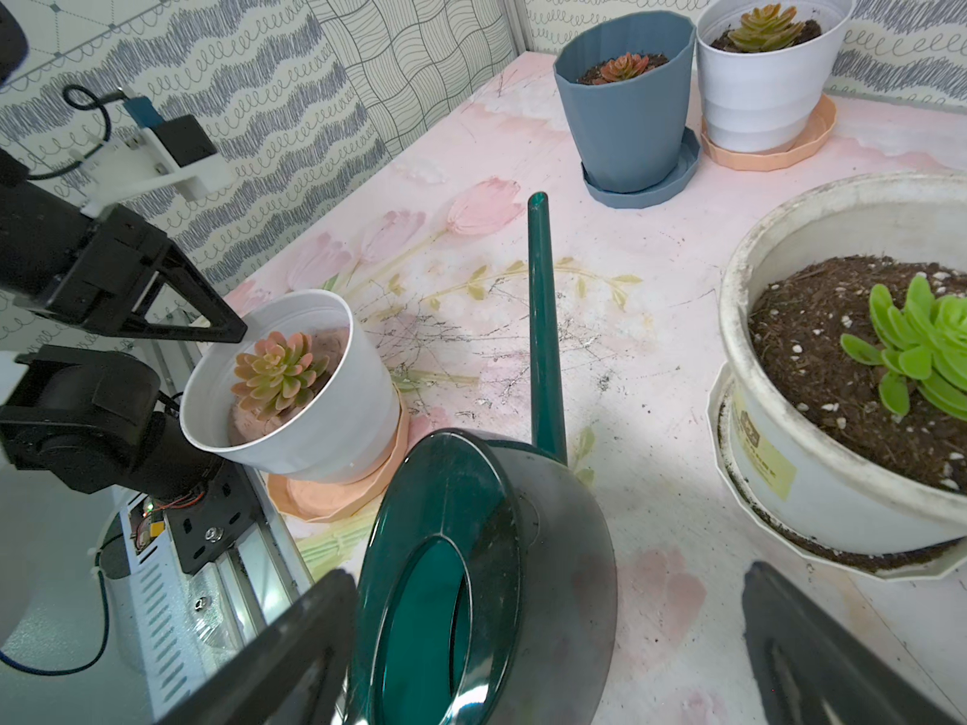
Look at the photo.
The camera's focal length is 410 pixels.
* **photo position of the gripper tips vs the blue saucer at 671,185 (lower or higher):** lower
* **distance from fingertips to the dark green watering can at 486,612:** 72 millimetres
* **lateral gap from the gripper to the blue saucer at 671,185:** right 134 millimetres
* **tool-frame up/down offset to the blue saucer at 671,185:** up 45 millimetres
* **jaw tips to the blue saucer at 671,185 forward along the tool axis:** 405 millimetres
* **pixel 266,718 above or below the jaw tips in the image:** below
